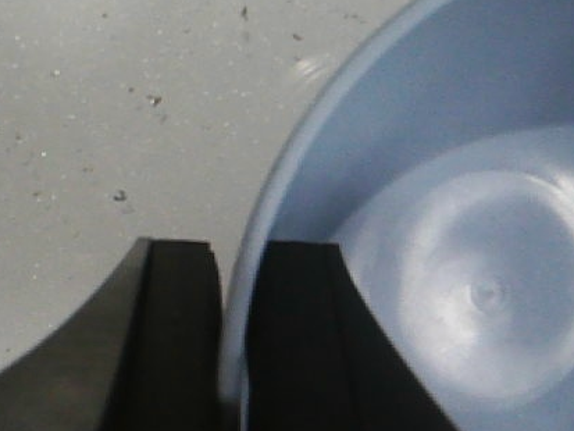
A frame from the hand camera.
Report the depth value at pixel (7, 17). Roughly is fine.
14 cm
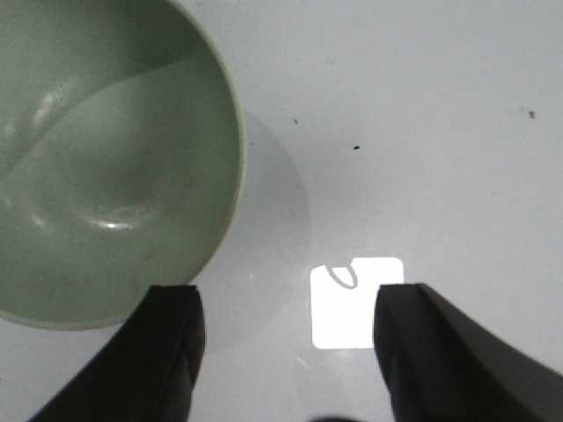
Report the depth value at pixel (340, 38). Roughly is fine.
22 cm
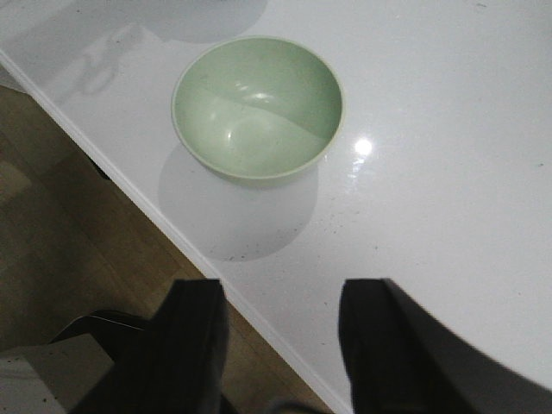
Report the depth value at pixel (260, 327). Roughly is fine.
32 cm
